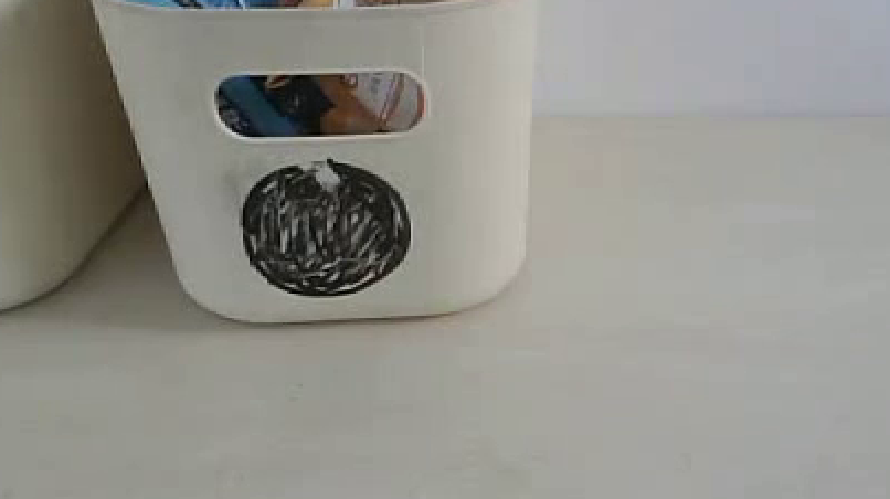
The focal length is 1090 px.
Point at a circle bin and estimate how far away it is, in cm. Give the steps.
Position in the image: (438, 188)
Endpoints: (124, 96), (531, 96)
Apparent size = 531 − 124 = 407 px
Actual size ≈ 15.7 cm
Depth = focal length × actual size / apparent size = 1090 × 15.7 / 407 = 42.0 cm
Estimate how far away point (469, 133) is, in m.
0.432
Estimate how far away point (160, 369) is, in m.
0.454
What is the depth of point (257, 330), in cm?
47.8
